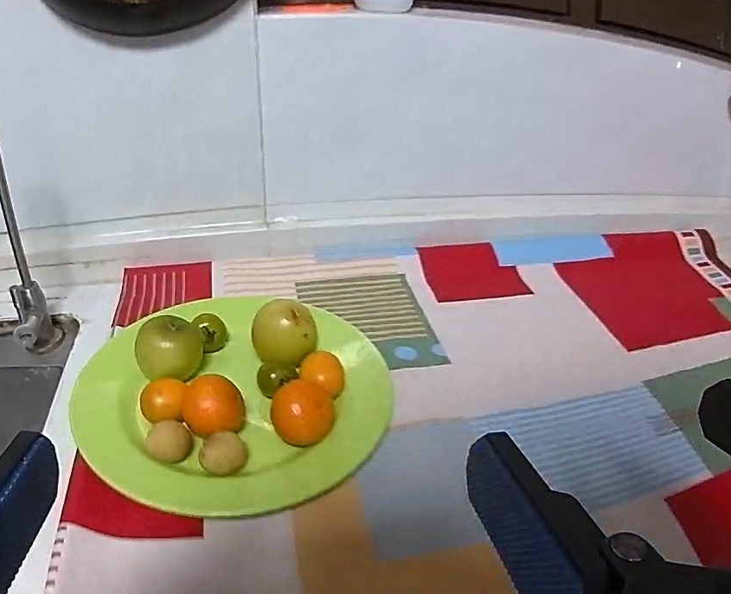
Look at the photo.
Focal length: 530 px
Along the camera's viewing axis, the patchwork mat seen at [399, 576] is 25.5 centimetres out.
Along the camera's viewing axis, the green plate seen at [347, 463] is 30.2 centimetres out.
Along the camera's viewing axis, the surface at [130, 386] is 35.0 centimetres out.
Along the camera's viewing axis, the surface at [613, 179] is 59.5 centimetres out.
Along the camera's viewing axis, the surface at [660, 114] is 56.3 centimetres out.
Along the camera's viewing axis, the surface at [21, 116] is 39.9 centimetres out.
